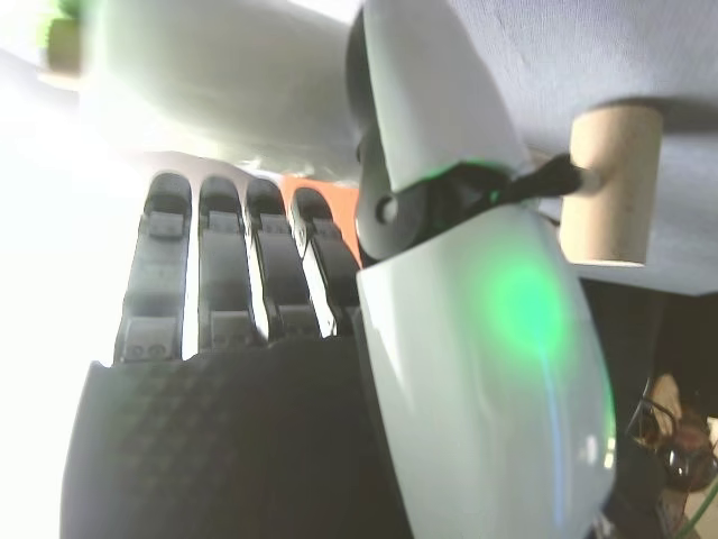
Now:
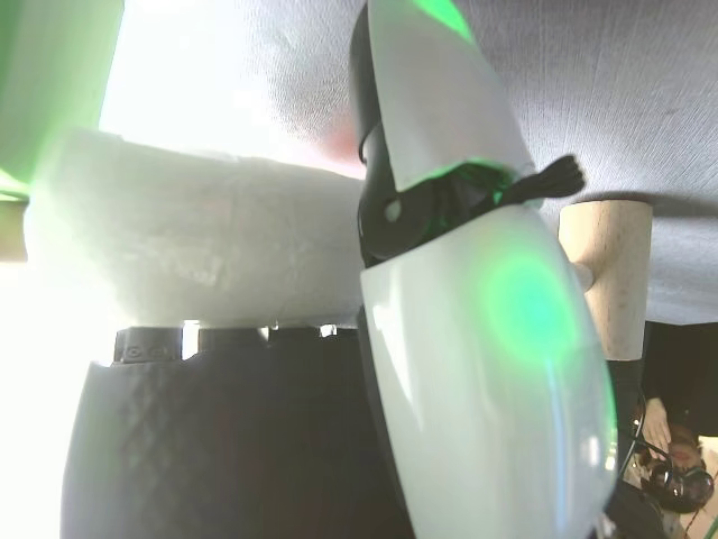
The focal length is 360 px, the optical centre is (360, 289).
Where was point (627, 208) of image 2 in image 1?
[637, 113]
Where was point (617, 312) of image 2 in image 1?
[624, 214]
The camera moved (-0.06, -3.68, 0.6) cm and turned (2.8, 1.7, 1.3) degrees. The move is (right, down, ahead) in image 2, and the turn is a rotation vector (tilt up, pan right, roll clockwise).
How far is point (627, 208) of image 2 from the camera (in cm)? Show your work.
Match in image 1: (637, 113)
Lens distortion: too large to triangulate
Depth by eye ≈ 14.9 cm
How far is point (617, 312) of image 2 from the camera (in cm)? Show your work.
Match in image 1: (624, 214)
Lens distortion: too large to triangulate
Depth by eye ≈ 14.7 cm
